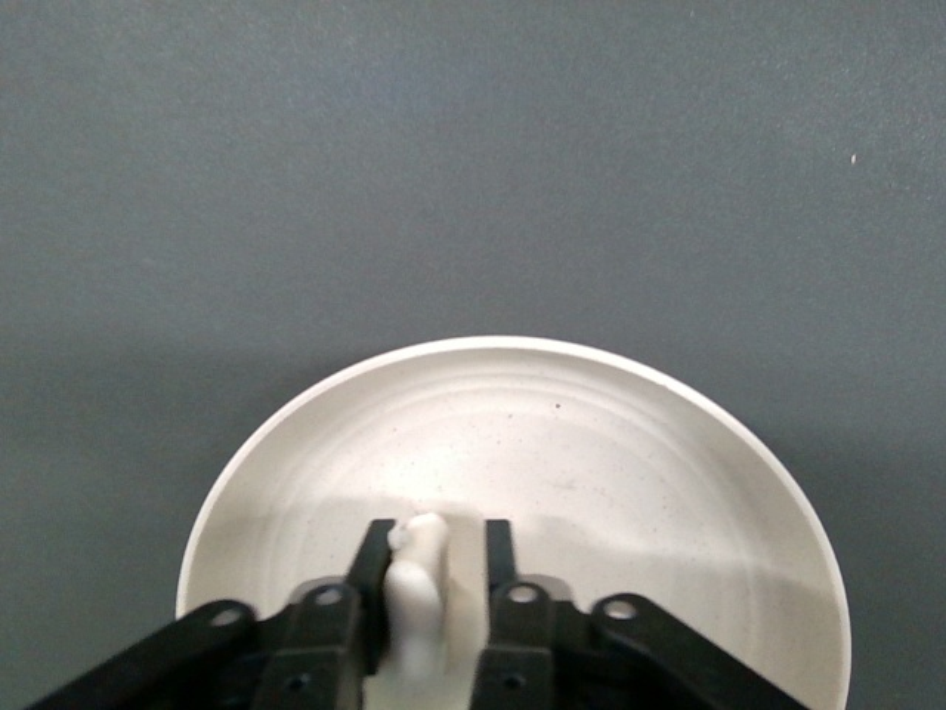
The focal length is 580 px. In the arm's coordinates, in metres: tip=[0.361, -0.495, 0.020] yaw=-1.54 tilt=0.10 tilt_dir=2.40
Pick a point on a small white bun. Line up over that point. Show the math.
Small white bun: at (419, 592)
Spot straight below the gripper: (441, 578)
Offset right in the picture ≈ -0.001 m
Offset up in the picture ≈ 0.014 m, after correcting for the viewing angle (in raw pixels, the point is below the landing spot)
Picture right, in the arm's axes = (cos(yaw), sin(yaw)) = (cos(-1.54), sin(-1.54)) = (0.031, -1.000)
Picture up, in the arm's axes = (-sin(yaw), cos(yaw)) = (1.000, 0.031)
Move = offset right * picture right + offset up * picture up = -0.001 * (0.031, -1.000) + 0.014 * (1.000, 0.031) = (0.014, 0.001) m
Target = tip + move = (0.361, -0.495) + (0.014, 0.001) = (0.375, -0.494) m
Length of the move = sqrt(0.014^2 + 0.001^2) = 0.014 m
Lined up before moving (within 0.02 m)? 0.014 < 0.02, so yes
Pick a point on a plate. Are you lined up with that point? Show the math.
Plate: at (621, 444)
Spot straight below the gripper: (441, 578)
Offset right in the picture ≈ 0.054 m
Offset up in the picture ≈ 0.033 m
Picture right, in the arm's axes = (cos(yaw), sin(yaw)) = (cos(-1.54), sin(-1.54)) = (0.031, -1.000)
Picture up, in the arm's axes = (-sin(yaw), cos(yaw)) = (1.000, 0.031)
Move = offset right * picture right + offset up * picture up = 0.054 * (0.031, -1.000) + 0.033 * (1.000, 0.031) = (0.035, -0.053) m
Target = tip + move = (0.361, -0.495) + (0.035, -0.053) = (0.396, -0.548) m
Length of the move = sqrt(0.035^2 + (-0.053)^2) = 0.064 m
Lined up (within 0.02 m)? 0.064 >= 0.02, so no
